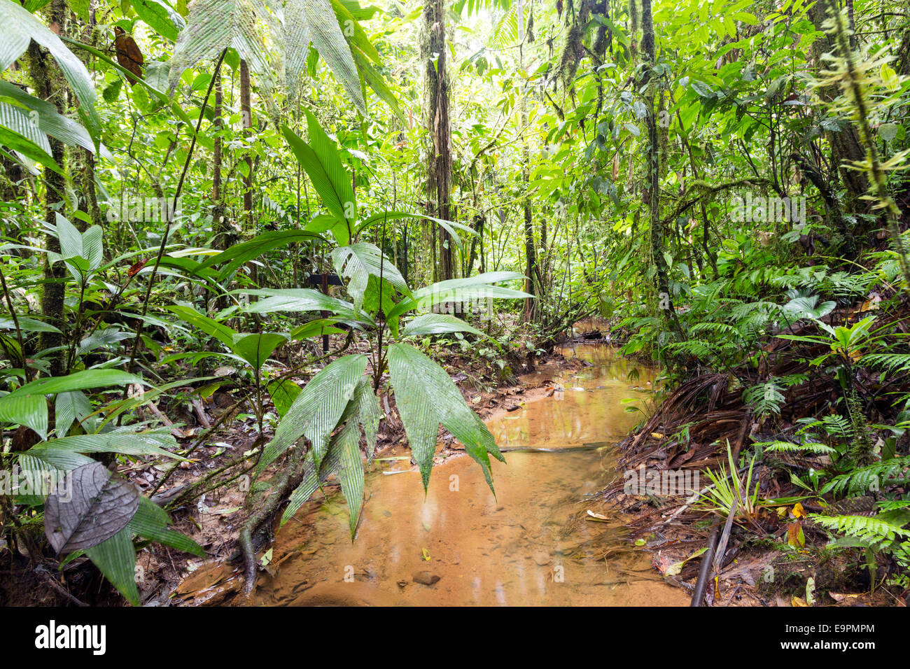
the ribbed leaf near (x=343, y=455) depth from viewpoint: 887 millimeters.
pixel (x=321, y=155) depth from viewpoint: 964 millimeters.
pixel (x=807, y=569) depth from viewpoint: 1134 millimeters.
pixel (x=195, y=31) depth from viewpoint: 695 millimeters.
pixel (x=38, y=75) depth from viewpoint: 1185 millimeters.
direct distance the ribbed leaf near (x=343, y=455)–pixel (x=807, y=569): 1124 millimeters.
